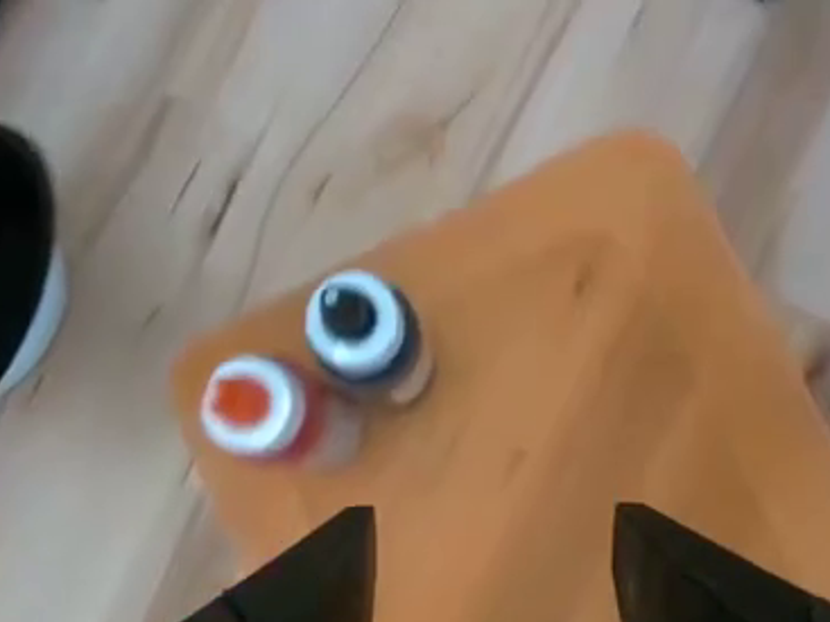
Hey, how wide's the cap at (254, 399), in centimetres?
roughly 2.9 centimetres
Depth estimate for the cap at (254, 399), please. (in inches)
8.1 inches from the camera.
